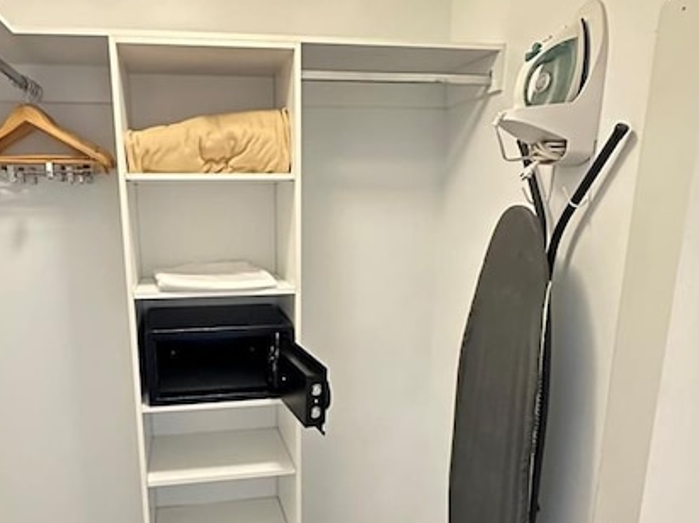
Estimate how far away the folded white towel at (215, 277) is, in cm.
187.2
